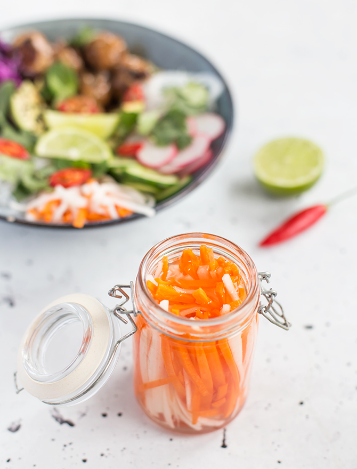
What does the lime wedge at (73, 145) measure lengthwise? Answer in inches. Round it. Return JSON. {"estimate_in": 3}
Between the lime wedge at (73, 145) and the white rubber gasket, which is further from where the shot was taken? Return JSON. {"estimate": "lime wedge"}
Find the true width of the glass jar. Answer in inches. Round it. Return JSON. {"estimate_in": 4}
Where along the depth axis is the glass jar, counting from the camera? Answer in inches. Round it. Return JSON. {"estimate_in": 14}
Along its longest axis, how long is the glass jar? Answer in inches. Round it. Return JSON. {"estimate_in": 6}
